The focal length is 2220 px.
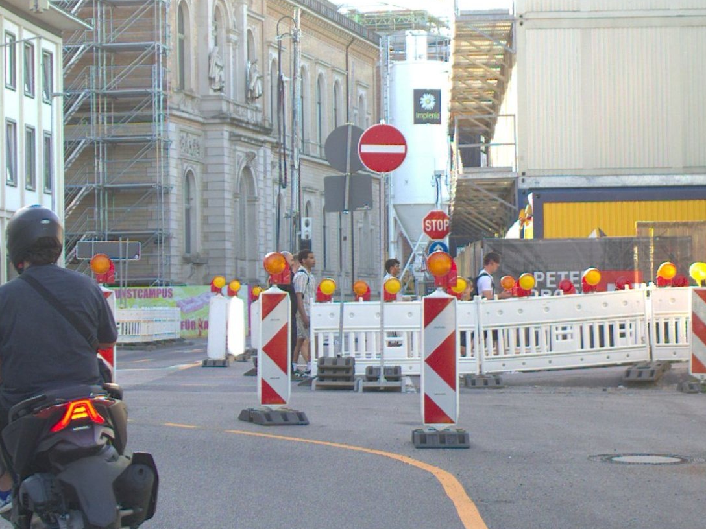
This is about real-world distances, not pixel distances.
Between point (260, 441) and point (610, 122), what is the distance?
2262 cm

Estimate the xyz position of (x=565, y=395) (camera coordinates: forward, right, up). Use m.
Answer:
(25.02, 2.39, -1.47)

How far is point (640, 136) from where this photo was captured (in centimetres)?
3969

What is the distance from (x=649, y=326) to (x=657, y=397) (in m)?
3.07

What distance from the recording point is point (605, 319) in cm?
2801

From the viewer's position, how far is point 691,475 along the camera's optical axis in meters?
15.2

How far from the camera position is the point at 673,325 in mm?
27999

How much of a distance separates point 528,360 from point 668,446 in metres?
10.4

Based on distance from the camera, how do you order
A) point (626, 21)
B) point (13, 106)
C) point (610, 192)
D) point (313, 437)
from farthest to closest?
point (13, 106)
point (626, 21)
point (610, 192)
point (313, 437)

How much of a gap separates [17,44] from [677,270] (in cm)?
3798

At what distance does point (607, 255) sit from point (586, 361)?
15.7 ft

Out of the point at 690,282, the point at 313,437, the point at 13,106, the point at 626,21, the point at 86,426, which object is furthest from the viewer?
the point at 13,106

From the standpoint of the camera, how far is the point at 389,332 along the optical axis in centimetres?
2809

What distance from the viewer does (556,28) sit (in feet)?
131

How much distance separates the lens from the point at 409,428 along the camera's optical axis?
19734mm

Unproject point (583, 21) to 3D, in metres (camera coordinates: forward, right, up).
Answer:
(39.81, 4.12, 4.31)

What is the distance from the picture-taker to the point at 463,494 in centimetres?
1392

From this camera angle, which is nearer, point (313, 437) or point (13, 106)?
point (313, 437)

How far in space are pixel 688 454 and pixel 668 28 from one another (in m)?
23.8

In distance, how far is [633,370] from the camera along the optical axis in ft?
93.6

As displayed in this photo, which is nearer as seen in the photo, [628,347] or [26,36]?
[628,347]

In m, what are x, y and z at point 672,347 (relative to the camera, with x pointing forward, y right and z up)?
(27.98, 4.01, -1.04)
